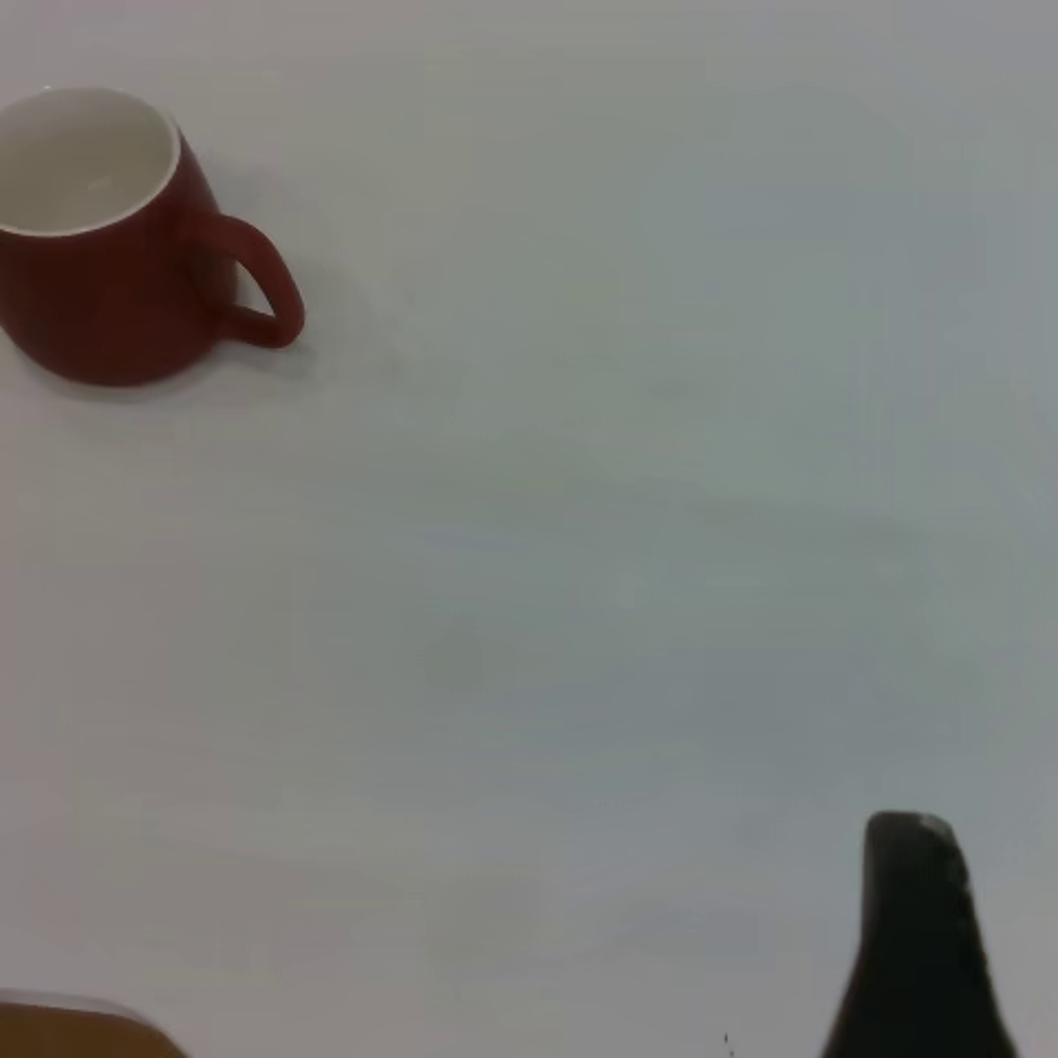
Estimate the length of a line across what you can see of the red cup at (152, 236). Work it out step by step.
True size ≈ 10.6 cm
Endpoints: (152, 106), (152, 380)
Size in the image = 380 - 106 = 274 px
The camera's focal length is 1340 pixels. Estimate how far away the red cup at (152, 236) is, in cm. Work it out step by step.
Distance = focal length * true size / size in the image = 1340 * 10.6 / 274 = 51.8 cm
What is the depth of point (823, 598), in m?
0.530
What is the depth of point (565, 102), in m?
0.659
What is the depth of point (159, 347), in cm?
53.7
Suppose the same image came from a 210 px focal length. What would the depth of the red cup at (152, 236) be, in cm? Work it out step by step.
Distance = focal length * true size / size in the image = 210 * 10.6 / 274 = 8.1 cm
